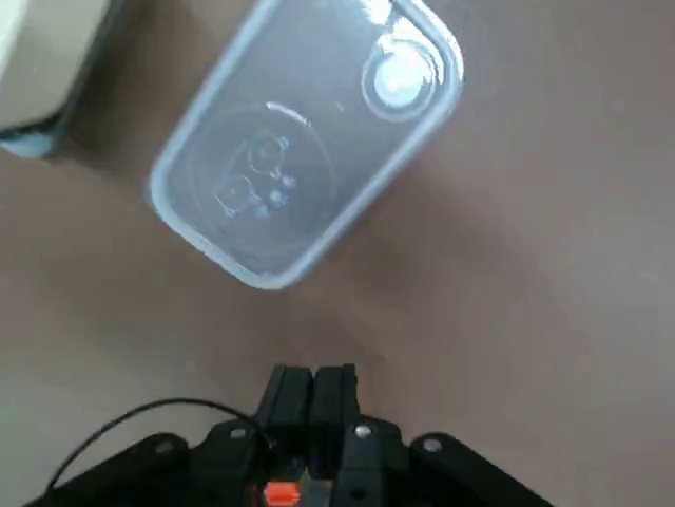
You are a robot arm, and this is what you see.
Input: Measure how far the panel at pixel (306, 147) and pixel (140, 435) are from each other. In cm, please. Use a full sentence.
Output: A straight line from the panel at pixel (306, 147) to pixel (140, 435) would be 28.3 cm long.
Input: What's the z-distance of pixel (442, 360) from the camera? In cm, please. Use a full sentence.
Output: Pixel (442, 360) is at a depth of 29.0 cm.
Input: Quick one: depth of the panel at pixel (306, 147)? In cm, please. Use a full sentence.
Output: From where the picture was taken, the panel at pixel (306, 147) is about 24.1 cm away.
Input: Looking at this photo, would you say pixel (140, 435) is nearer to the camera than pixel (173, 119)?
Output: No
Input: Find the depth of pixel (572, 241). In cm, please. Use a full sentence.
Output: The range from the camera to pixel (572, 241) is 25.0 cm.
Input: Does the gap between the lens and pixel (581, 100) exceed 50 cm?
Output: No
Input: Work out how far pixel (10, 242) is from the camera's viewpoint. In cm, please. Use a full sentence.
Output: Pixel (10, 242) lies at roughly 28.2 cm from the camera.
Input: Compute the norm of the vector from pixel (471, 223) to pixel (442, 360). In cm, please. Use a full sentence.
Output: The 3D distance between pixel (471, 223) and pixel (442, 360) comes to 10.3 cm.
